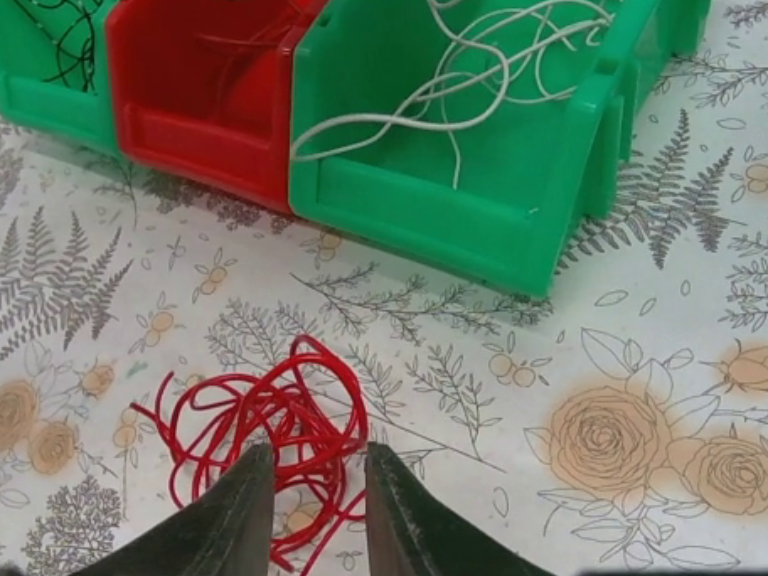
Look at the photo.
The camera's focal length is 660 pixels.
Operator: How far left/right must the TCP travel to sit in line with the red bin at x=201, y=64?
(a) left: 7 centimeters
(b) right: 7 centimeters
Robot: (a) left: 7 centimeters
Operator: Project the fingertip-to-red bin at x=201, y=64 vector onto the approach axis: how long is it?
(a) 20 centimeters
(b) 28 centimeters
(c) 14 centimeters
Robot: (b) 28 centimeters
